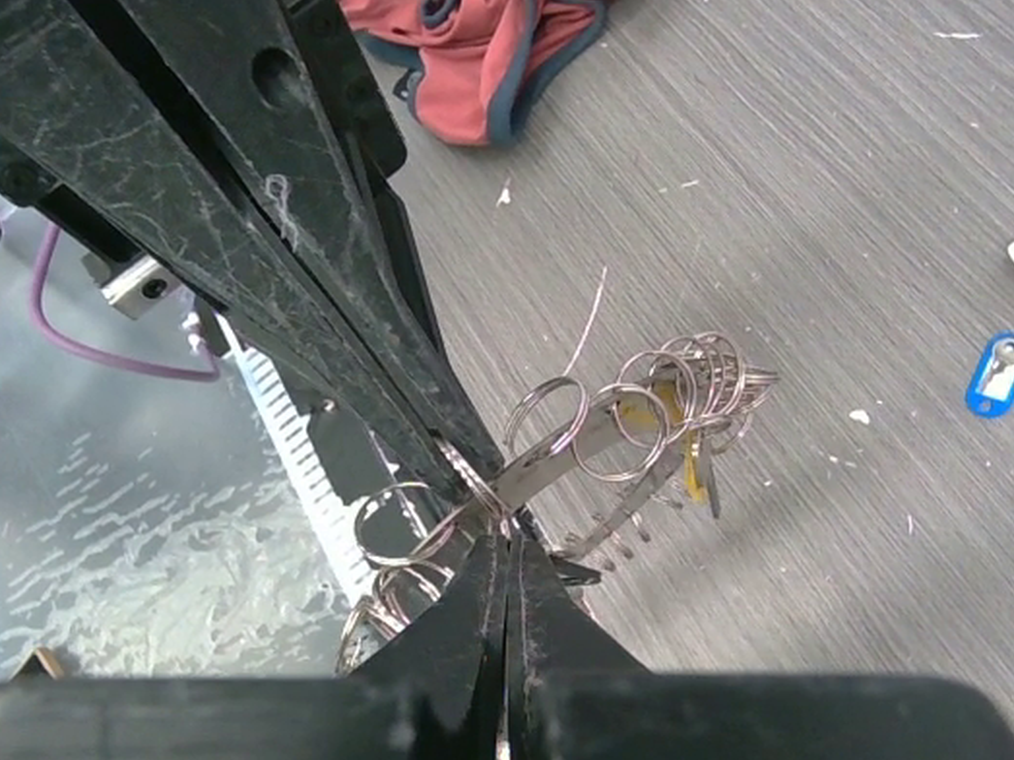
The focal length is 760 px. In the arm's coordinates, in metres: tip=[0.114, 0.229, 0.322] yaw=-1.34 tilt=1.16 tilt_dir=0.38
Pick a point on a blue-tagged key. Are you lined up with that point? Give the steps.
Blue-tagged key: pixel (1009, 355)
Going straight down, the gripper lands at: (690, 626)
Offset right in the image ~ 0.178 m
Offset up in the image ~ 0.139 m
Image right, in the arm's axes = (cos(yaw), sin(yaw)) = (cos(-1.34), sin(-1.34)) = (0.229, -0.973)
Image up, in the arm's axes = (-sin(yaw), cos(yaw)) = (0.973, 0.229)
Move = offset right * image right + offset up * image up = 0.178 * (0.229, -0.973) + 0.139 * (0.973, 0.229) = (0.176, -0.141) m
Target = tip + move = (0.114, 0.229) + (0.176, -0.141) = (0.290, 0.088) m
Length of the move = sqrt(0.176**2 + (-0.141)**2) = 0.226 m
Lined up (within 0.02 m)? 0.226 >= 0.02, so no
